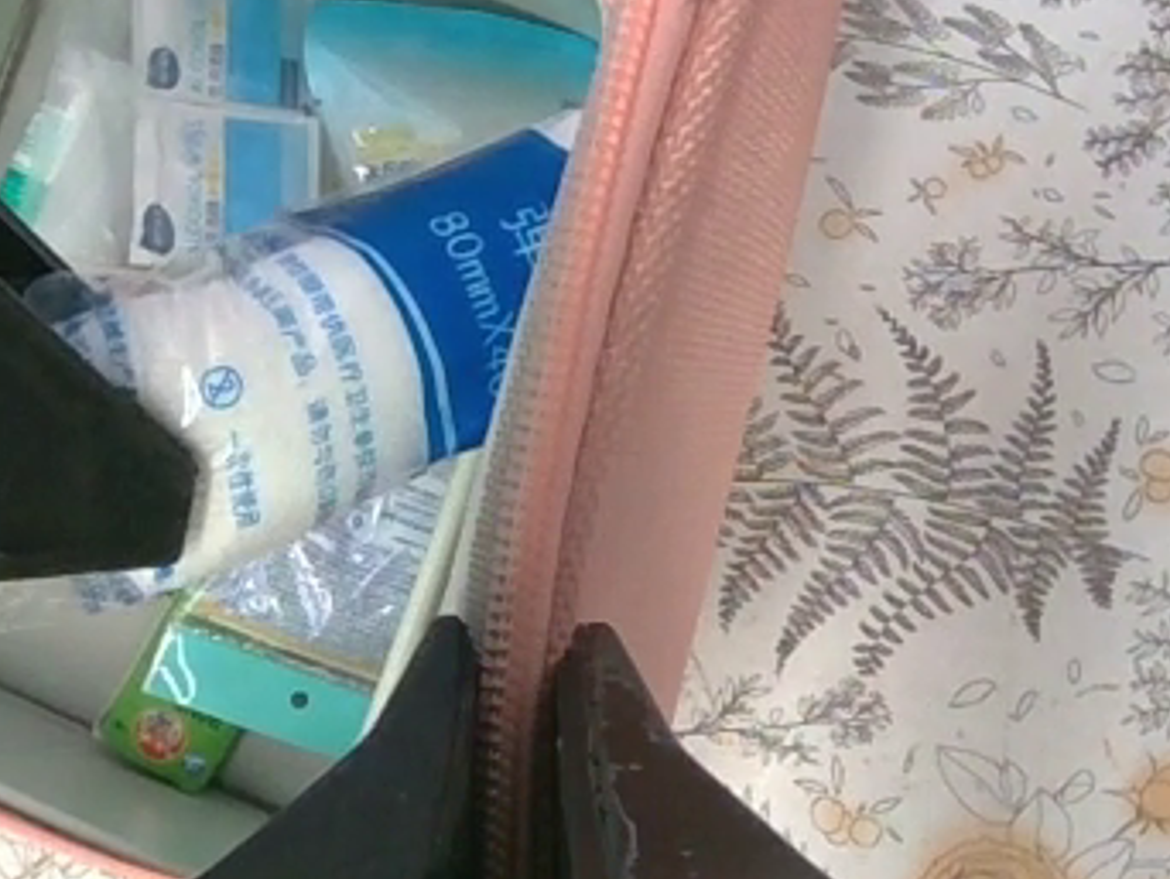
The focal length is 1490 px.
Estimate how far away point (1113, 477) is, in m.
0.39
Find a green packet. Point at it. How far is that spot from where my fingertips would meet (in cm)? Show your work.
Where the fingertips would meet: at (526, 651), depth: about 14.9 cm
Green packet: at (172, 740), depth: about 41.4 cm
Forward = object depth - fingertip depth = 41.4 - 14.9 = 26.5 cm
Right of the fingertips: about -10.0 cm
Down from the fingertips: about 5.8 cm
Distance = sqrt(forward^2 + right^2 + down^2) = sqrt(26.5^2 + (-10.0)^2 + 5.8^2) = 28.9 cm
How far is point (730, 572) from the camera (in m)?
0.41
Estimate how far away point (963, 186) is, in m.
0.40
